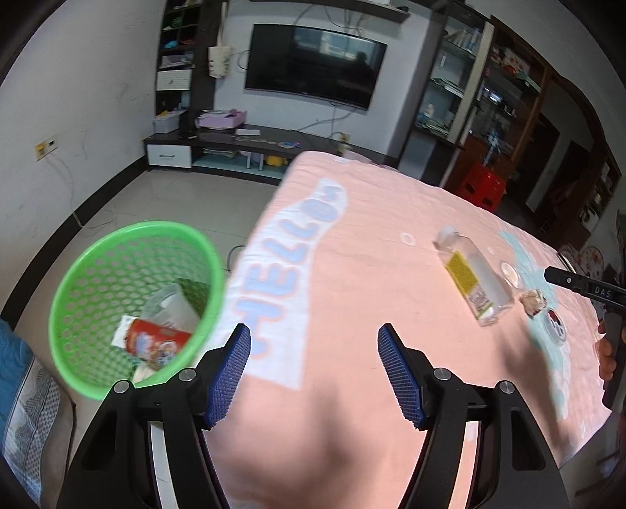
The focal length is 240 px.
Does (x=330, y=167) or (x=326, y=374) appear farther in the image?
(x=330, y=167)

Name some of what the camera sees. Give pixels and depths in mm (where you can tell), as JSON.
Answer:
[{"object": "green mesh basket", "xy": [98, 270]}, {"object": "red printed cup", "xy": [159, 345], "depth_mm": 268}, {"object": "clear plastic cup", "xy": [170, 304]}, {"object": "bottle", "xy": [473, 276], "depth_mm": 273}, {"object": "white carton", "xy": [123, 331]}]

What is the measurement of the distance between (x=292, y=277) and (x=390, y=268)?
12.8 centimetres

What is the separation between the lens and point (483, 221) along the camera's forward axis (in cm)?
51.1

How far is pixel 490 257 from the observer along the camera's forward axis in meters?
0.393

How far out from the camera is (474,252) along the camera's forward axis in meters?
0.303

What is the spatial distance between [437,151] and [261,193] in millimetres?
1467

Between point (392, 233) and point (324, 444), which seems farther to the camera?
point (392, 233)

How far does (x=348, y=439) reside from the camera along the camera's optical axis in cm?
15.2

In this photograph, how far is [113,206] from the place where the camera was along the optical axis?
121.1 cm

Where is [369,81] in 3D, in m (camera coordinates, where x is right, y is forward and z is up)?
(0.451, 1.438, 1.451)

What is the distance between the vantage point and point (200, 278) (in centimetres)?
33.3

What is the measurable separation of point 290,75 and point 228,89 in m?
0.570

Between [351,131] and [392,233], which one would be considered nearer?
[392,233]

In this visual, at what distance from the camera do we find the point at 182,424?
0.165ft

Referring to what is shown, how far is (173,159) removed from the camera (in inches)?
60.01

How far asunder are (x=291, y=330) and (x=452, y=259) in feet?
0.838

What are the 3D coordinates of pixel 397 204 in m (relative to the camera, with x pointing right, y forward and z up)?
(0.162, 0.429, 0.117)
